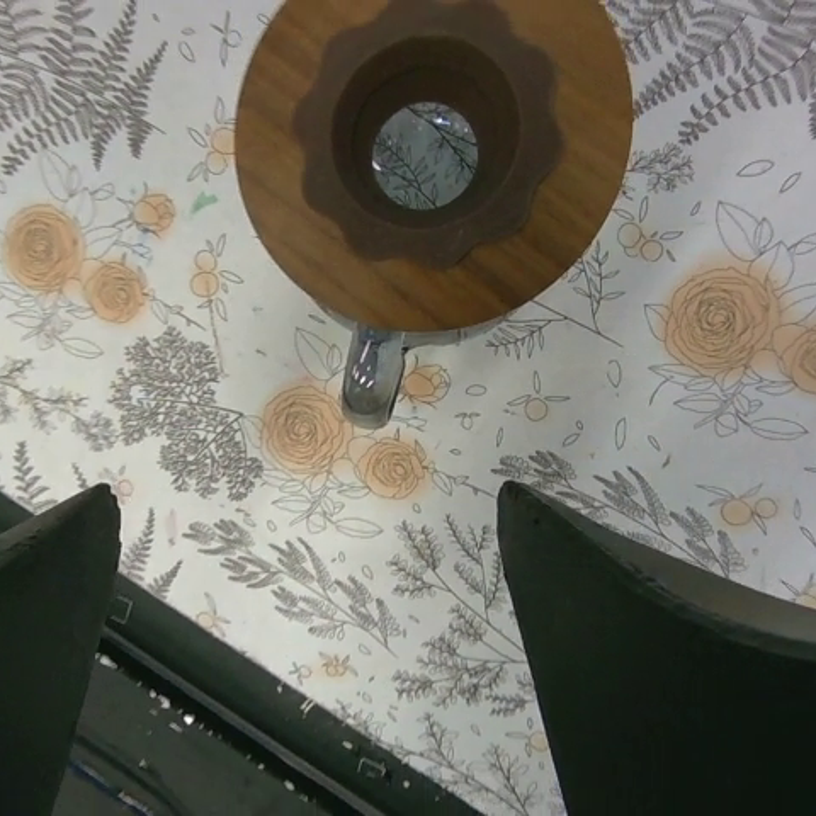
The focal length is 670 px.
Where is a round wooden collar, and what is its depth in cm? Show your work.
Position in the image: (337, 63)
Endpoints: (238, 165), (626, 165)
Span in the image = 626 - 238 = 388 px
True span ≈ 9.7 cm
Distance = focal length × true span / span in the image = 670 × 9.7 / 388 = 16.7 cm
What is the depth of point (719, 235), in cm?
25.5
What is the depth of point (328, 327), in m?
0.29
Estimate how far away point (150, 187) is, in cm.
29.2
